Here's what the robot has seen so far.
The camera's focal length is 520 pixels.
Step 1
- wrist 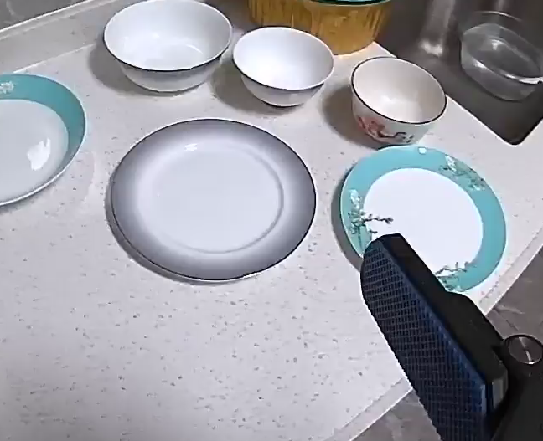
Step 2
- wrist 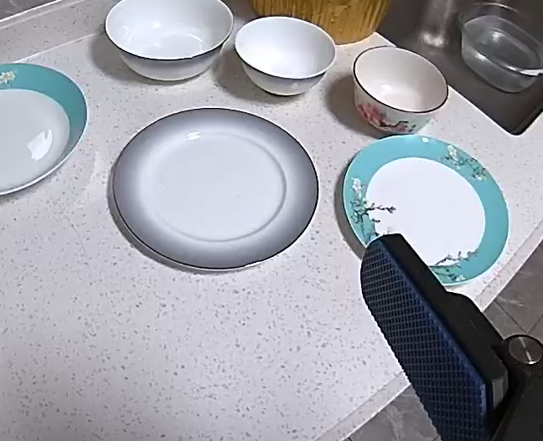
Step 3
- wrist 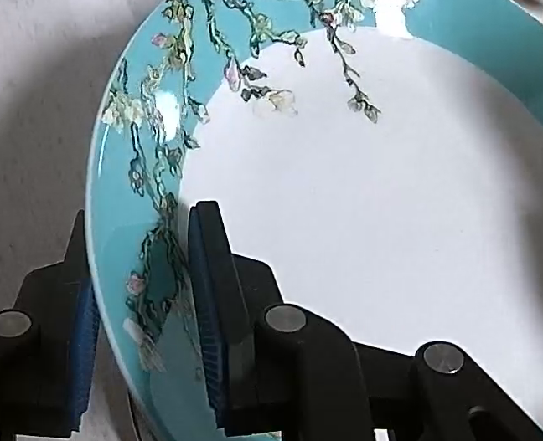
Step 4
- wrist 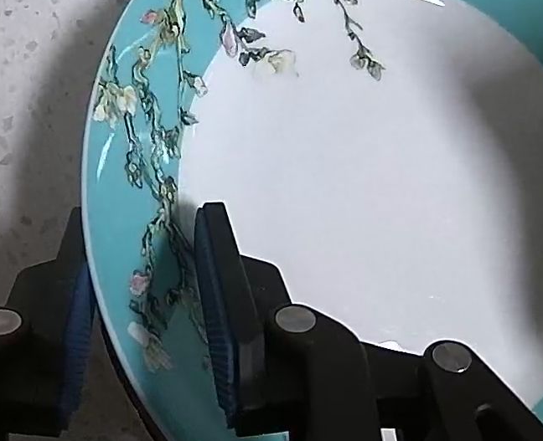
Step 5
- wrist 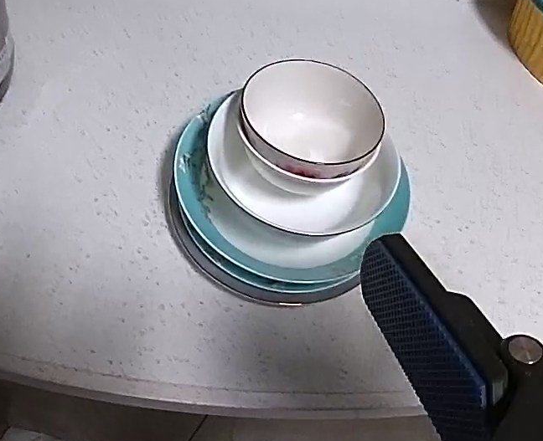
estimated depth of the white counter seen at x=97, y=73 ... 52cm
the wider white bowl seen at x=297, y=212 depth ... 41cm
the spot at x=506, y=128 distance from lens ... 58cm
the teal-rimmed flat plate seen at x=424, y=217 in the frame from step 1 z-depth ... 57cm
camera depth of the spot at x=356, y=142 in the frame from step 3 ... 18cm
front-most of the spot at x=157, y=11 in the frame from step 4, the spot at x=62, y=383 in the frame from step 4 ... the spot at x=62, y=383 in the frame from step 4
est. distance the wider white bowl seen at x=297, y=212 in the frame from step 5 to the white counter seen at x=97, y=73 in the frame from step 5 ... 28cm
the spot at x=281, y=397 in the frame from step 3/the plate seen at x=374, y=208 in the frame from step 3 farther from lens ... the plate seen at x=374, y=208 in the frame from step 3
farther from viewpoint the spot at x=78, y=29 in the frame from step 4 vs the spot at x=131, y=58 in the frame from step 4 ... the spot at x=78, y=29 in the frame from step 4
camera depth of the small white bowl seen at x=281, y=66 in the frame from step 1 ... 63cm
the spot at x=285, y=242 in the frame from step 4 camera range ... 14cm
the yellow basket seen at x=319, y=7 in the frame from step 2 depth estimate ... 62cm
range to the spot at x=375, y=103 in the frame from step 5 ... 41cm
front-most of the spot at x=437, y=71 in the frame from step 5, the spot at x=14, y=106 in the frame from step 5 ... the spot at x=14, y=106 in the frame from step 5
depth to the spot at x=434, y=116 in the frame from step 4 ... 17cm
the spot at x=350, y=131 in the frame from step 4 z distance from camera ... 16cm
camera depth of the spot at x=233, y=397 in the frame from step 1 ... 46cm
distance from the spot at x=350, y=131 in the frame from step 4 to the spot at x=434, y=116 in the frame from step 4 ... 3cm
